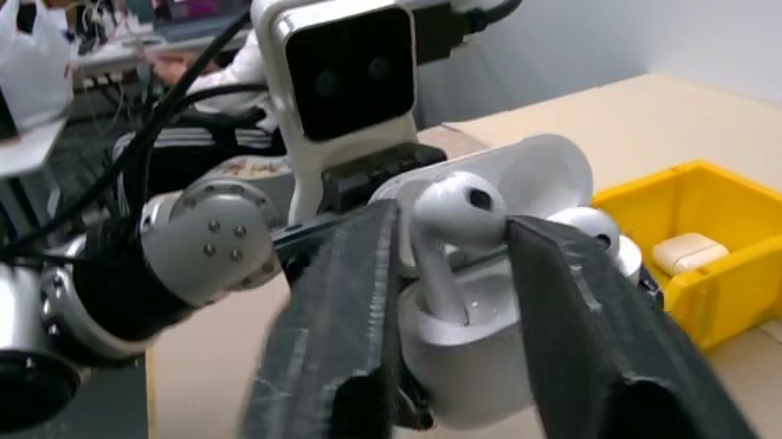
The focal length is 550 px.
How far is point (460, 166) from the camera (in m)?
0.13
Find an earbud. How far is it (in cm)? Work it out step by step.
Location: (461, 210)
Edge pixels: (426, 297), (479, 177)
Span in the image = √((479 - 426)² + (297 - 177)²) = 131 px
Actual span ≈ 2.6 cm
Depth = focal length × actual span / span in the image = 550 × 2.6 / 131 = 10.9 cm
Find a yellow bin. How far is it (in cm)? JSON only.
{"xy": [692, 186], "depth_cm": 41.9}
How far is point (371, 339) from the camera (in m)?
0.06
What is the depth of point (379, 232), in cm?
8.1
